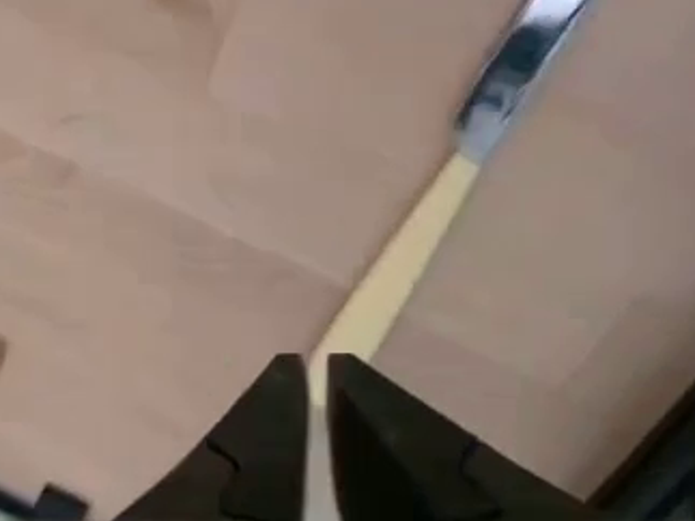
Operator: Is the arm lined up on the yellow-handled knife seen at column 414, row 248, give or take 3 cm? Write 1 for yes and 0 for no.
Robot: 0
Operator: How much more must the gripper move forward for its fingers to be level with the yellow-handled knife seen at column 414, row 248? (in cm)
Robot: 14.4 cm.
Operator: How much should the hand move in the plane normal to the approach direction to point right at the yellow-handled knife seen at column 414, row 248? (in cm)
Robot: Right by 5.1 cm; down by 2.9 cm.
